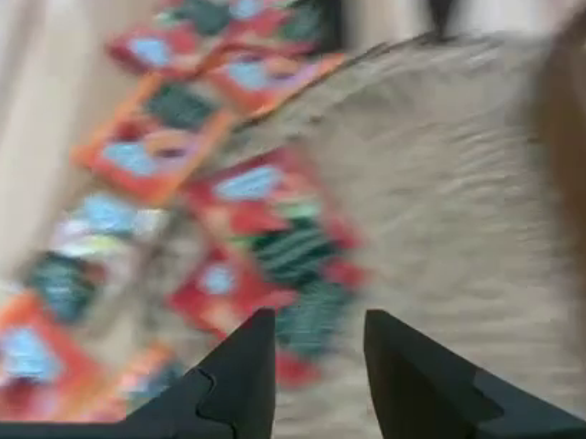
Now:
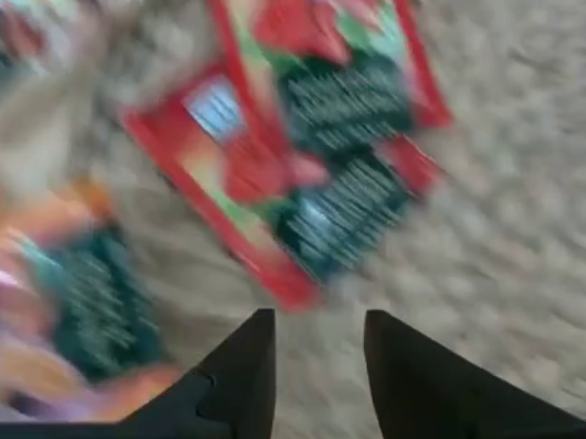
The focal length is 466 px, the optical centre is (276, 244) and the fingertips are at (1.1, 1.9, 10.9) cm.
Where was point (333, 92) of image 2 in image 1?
[285, 247]
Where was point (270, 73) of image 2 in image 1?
[245, 248]
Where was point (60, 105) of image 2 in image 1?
[126, 305]
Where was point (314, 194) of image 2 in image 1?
[289, 309]
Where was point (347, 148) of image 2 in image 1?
[302, 276]
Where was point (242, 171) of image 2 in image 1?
[243, 309]
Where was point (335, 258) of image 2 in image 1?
[313, 344]
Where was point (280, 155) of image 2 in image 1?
[263, 293]
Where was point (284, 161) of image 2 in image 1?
[266, 295]
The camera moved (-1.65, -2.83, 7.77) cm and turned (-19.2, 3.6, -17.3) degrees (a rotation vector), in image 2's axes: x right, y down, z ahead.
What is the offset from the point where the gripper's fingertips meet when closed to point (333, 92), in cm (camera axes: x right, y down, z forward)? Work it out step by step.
Same point in image 1: (285, 247)
Lens distortion: small
With the camera's turn undone = (285, 247) rotated by (19.2, -3.6, 17.3) degrees = (279, 86)
Shift in x = 279 − 333 = -54 px
Pixels from centre = 279 − 276 = 3 px
Depth = (focal length × move right − pixels from centre × move ahead) / shift = (466 × (-1.65) − 3 × 7.77) / (-54) = (-768.9 − 23.31) / (-54) = -792.21 / (-54) = 14.7 cm
Right of the camera = (x − centre x) × depth / focal length = (333 − 276) × 14.7 / 466 = 1.8 cm
Down from the camera = (y − centre y) × depth / focal length = (92 − 244) × 14.7 / 466 = -4.8 cm
From the fingertips = (right, down, depth) − fingertips = (1.8, -4.8, 14.7) − (1.1, 1.9, 10.9) = (0.7, -6.7, 3.8) cm
Would closing now pinch that exact spot? no
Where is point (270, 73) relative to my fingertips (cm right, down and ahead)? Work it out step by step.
Same point in image 1: (245, 248)
Lens distortion: small
With the camera's turn undone = (245, 248) rotated by (19.2, -3.6, 17.3) degrees = (238, 73)
Shift in x = 238 − 270 = -32 px
Pixels from centre = 238 − 276 = -38 px
Depth = (focal length × move right − pixels from centre × move ahead) / shift = (466 × (-1.65) − (-38) × 7.77) / (-32) = (-768.9 − (-295.26)) / (-32) = -473.64 / (-32) = 14.8 cm
Right of the camera = (x − centre x) × depth / focal length = (270 − 276) × 14.8 / 466 = -0.2 cm
Down from the camera = (y − centre y) × depth / focal length = (73 − 244) × 14.8 / 466 = -5.4 cm
From the fingertips = (right, down, depth) − fingertips = (-0.2, -5.4, 14.8) − (1.1, 1.9, 10.9) = (-1.3, -7.3, 3.9) cm
Would closing now pinch that exact spot? no
